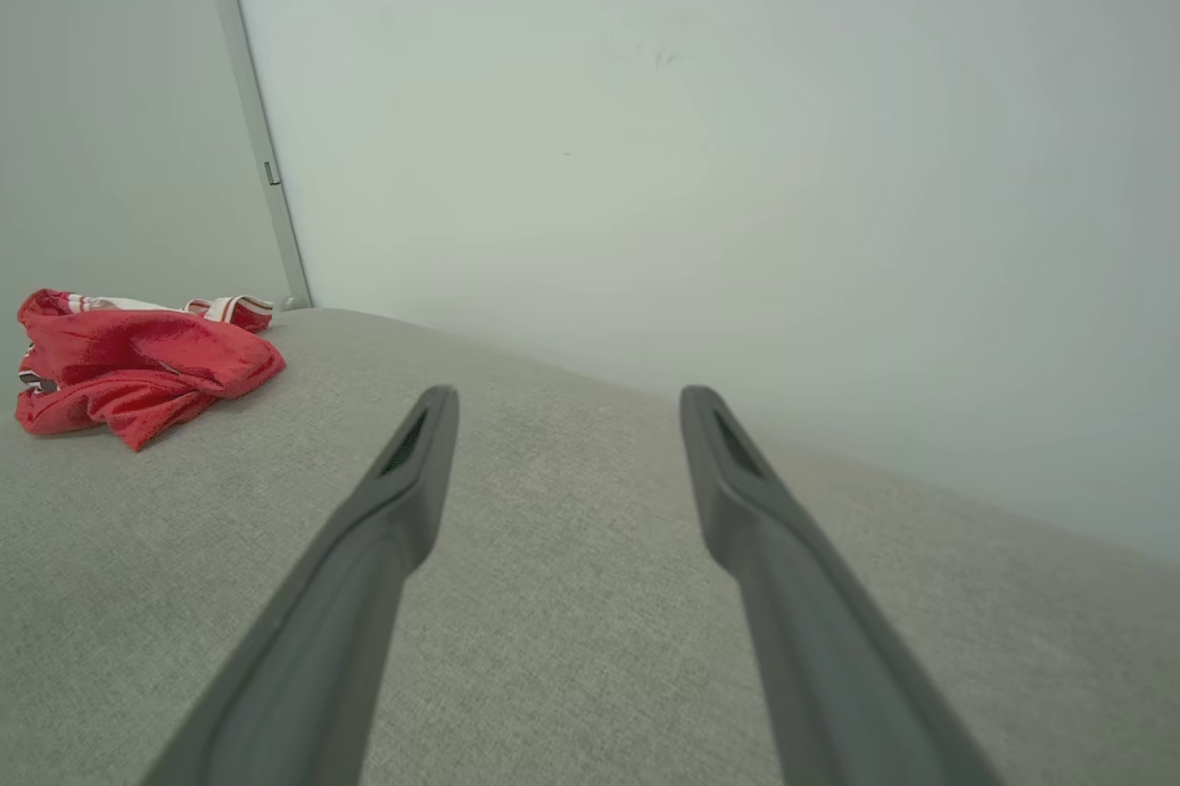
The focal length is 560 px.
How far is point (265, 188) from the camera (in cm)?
88.7
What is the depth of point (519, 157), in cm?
63.7
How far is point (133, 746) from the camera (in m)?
0.21
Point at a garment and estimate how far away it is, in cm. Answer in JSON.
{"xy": [137, 360], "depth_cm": 40.6}
